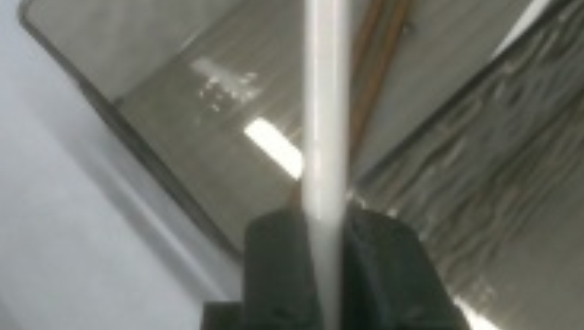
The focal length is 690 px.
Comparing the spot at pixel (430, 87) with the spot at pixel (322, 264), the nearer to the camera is the spot at pixel (322, 264).
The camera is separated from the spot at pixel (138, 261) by 29.0 centimeters.
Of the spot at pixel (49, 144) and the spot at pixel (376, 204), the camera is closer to the spot at pixel (376, 204).
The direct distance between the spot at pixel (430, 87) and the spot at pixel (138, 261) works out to 14.6 centimeters.
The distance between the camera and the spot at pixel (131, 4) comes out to 30.3 centimeters.
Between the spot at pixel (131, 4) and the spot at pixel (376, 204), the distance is 15.6 centimeters.
